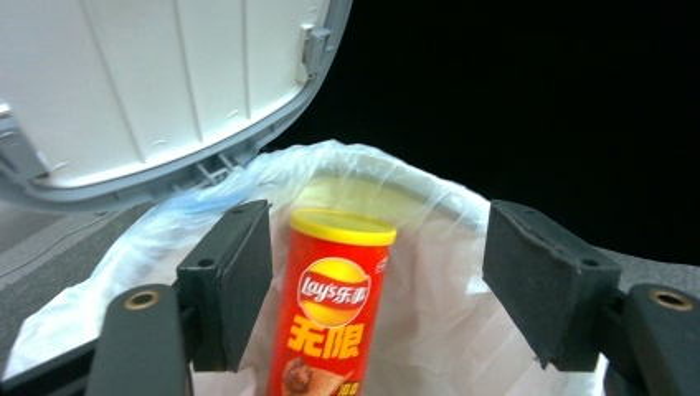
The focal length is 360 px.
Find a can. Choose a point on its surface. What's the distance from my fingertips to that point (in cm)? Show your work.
Where the fingertips would meet: at (380, 221), depth: about 11.4 cm
Can: at (334, 314), depth: about 21.7 cm
Forward = object depth - fingertip depth = 21.7 - 11.4 = 10.3 cm
Right of the fingertips: about -1.9 cm
Down from the fingertips: about 6.3 cm
Distance = sqrt(forward^2 + right^2 + down^2) = sqrt(10.3^2 + (-1.9)^2 + 6.3^2) = 12.2 cm
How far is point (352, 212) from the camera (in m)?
0.256
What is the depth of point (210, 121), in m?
0.204
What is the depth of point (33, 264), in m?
1.333
